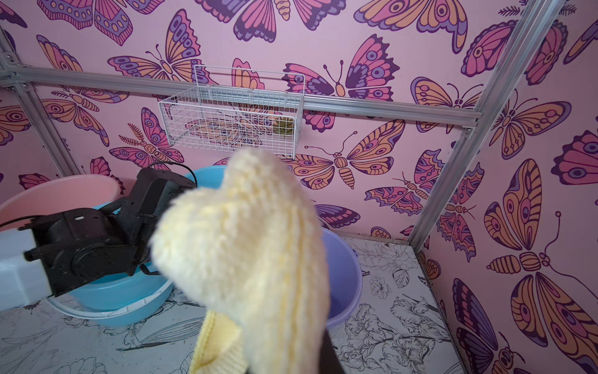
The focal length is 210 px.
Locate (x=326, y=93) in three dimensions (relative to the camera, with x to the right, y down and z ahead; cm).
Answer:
(8.3, -21.0, 52.8)

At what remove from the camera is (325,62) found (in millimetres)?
495

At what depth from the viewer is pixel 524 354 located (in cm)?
36.8

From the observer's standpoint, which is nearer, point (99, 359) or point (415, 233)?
point (99, 359)

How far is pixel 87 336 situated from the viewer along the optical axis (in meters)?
0.44

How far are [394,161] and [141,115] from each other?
742 millimetres

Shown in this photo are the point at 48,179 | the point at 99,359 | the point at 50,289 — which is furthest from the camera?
the point at 48,179

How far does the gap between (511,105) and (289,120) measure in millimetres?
474

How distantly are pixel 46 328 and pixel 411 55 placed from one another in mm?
968

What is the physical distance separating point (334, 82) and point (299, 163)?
23.0cm

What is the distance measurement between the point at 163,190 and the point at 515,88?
684mm

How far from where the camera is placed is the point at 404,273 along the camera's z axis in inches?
24.15

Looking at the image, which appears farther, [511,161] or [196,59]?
[196,59]

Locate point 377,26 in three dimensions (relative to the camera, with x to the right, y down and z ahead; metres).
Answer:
(0.179, -0.313, 0.447)

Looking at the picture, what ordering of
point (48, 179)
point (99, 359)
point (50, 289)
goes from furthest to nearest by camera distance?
point (48, 179) → point (99, 359) → point (50, 289)

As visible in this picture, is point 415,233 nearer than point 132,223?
No

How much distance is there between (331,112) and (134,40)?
20.40 inches

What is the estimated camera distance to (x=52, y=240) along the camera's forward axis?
0.733 ft

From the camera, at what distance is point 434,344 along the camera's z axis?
18.62 inches

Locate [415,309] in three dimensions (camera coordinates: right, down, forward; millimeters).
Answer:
(309, 299, 533)

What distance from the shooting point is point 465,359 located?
1.595 feet

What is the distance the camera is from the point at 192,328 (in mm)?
470

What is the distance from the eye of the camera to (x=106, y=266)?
0.827ft
